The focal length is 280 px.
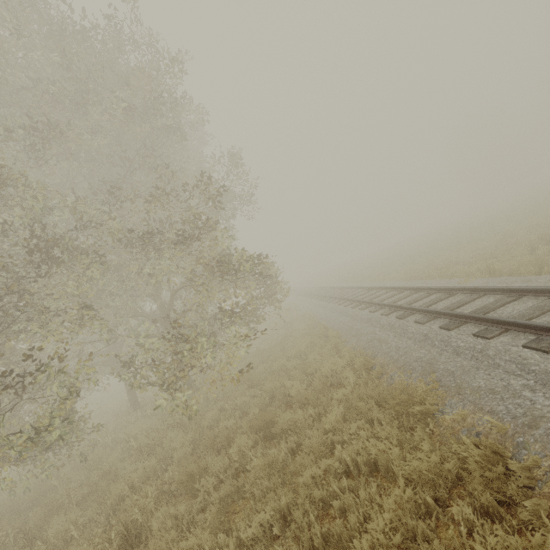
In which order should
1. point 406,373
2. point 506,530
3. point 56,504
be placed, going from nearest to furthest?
point 506,530 < point 406,373 < point 56,504

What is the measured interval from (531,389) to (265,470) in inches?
168

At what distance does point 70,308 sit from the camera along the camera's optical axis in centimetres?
623

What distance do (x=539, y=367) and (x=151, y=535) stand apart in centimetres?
675

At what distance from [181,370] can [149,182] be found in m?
8.56

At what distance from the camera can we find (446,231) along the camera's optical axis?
1275 inches

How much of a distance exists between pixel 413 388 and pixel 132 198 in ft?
29.1

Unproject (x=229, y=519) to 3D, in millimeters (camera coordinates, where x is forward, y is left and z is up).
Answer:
(4367, 716, -3883)

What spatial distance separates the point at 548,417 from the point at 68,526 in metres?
8.51

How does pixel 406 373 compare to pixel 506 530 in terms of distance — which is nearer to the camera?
pixel 506 530

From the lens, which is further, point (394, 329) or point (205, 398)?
point (205, 398)

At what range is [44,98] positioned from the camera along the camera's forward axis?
794 centimetres

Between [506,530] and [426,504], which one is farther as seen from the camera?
[426,504]

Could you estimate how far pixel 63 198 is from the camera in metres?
6.90

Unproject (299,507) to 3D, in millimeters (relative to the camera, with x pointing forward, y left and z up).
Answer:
(3785, -337, -3200)

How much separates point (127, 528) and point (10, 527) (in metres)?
4.77

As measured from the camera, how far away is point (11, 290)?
542cm

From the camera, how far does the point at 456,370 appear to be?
5.10 metres

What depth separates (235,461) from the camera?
625 cm

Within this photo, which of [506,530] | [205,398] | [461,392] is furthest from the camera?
[205,398]

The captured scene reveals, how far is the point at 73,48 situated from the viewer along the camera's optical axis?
29.9ft

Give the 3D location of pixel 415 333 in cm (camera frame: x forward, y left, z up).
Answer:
(729, -372, -156)
